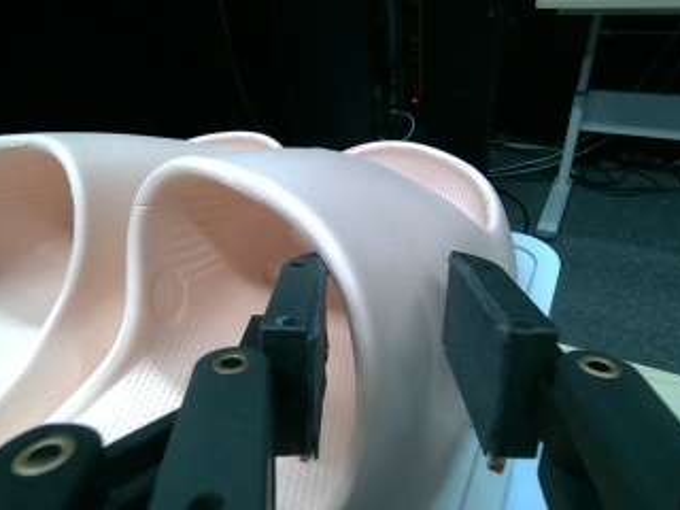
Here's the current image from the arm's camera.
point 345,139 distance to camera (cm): 161
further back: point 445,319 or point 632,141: point 632,141
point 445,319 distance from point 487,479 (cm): 6
